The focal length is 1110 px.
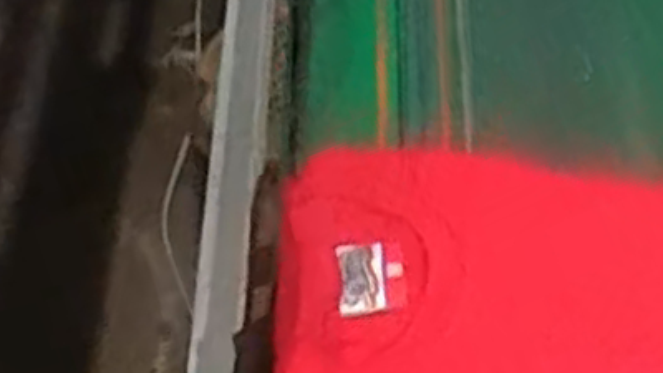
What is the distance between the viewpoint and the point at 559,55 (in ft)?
2.833

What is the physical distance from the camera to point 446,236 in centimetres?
64.5

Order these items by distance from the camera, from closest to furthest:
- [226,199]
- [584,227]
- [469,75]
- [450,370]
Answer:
[450,370], [584,227], [226,199], [469,75]

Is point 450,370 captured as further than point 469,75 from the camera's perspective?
No

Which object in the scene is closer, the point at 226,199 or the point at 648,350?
the point at 648,350

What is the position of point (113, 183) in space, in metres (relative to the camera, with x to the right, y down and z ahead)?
(-0.397, -0.005, 2.021)

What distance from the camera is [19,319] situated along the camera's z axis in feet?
6.193

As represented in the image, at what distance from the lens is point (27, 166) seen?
79.25 inches

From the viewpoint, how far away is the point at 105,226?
77.23 inches

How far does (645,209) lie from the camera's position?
2.174ft

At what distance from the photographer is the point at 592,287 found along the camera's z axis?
0.629 m

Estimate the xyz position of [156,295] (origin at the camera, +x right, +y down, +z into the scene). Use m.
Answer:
(-0.273, 0.171, 1.723)

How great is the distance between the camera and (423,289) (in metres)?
0.624

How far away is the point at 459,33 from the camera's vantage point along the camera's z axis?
0.884 metres

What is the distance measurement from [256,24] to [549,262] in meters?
0.348

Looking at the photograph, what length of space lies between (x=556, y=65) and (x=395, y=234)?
10.82 inches

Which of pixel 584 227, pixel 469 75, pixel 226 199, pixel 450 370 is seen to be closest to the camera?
pixel 450 370

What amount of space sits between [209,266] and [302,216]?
10.8 centimetres

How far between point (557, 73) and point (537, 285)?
27.2 centimetres

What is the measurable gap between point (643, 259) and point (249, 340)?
23.9 centimetres

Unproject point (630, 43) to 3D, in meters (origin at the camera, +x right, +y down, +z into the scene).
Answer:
(0.230, -0.109, 0.861)

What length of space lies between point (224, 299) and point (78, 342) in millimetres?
1301

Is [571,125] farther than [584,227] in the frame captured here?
Yes
